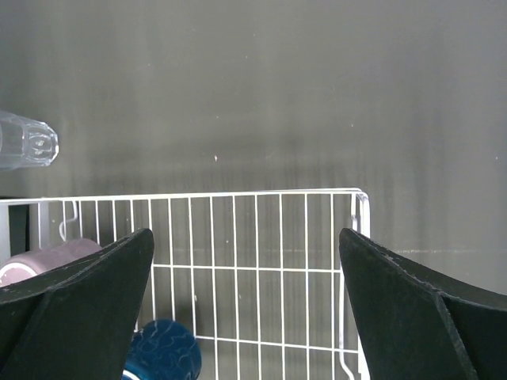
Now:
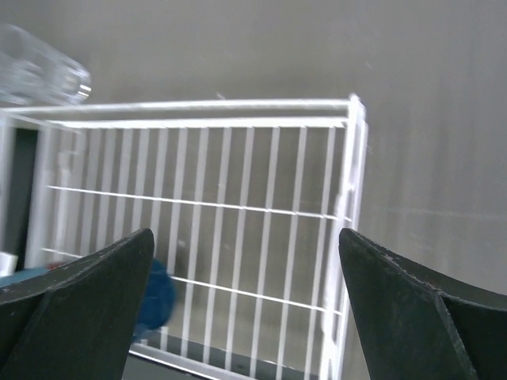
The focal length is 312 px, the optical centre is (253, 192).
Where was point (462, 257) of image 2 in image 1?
hidden
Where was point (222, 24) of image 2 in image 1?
[212, 95]
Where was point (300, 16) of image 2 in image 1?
[289, 88]
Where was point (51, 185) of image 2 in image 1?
hidden
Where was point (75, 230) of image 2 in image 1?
hidden
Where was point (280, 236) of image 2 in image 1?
[294, 291]
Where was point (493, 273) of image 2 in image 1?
hidden
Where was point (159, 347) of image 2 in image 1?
out of view
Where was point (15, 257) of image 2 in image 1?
hidden
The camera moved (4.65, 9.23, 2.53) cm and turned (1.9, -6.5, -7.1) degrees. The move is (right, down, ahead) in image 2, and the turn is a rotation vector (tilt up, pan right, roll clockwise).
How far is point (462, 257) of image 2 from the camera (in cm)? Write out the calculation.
Match in image 1: hidden, so can't triangulate
Estimated depth: about 27.9 cm
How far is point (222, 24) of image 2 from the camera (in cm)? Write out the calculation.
Match in image 1: (212, 95)
Lens distortion: small
Without the rotation = (212, 95) rotated by (-1.9, 6.5, 7.1) degrees = (259, 105)
Disparity in y = 105 - 24 = 81 px
Pixels from centre = 105 - 192 = -87 px
Depth = (focal length * move down - pixels from centre * move ahead) / disparity = (312 * 9.23 - (-87) * 2.53) / 81 = (2879.76 - (-220.11)) / 81 = 3099.87 / 81 = 38.3 cm
